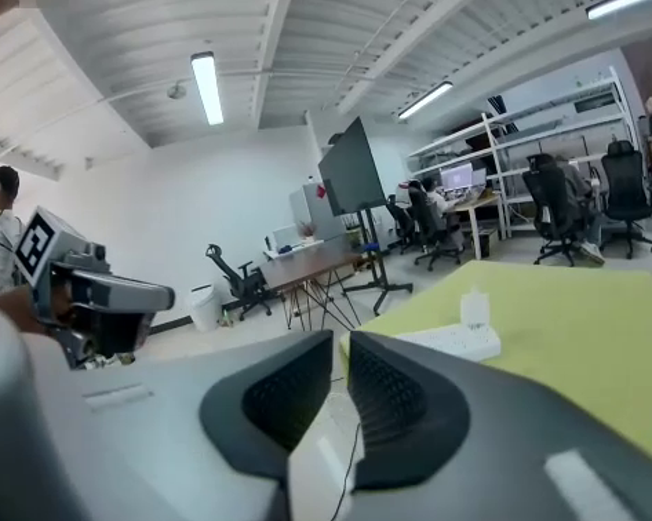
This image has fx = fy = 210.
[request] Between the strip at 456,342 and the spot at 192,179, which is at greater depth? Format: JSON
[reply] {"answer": "spot at 192,179"}
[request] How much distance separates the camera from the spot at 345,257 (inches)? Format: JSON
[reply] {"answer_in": 54.8}
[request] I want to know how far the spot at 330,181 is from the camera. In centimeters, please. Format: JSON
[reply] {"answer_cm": 226.7}
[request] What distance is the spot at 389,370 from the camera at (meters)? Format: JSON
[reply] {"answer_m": 0.073}
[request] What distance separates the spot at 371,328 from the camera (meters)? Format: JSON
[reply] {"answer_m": 0.528}
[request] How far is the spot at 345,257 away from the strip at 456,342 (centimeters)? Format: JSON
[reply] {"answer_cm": 108.5}
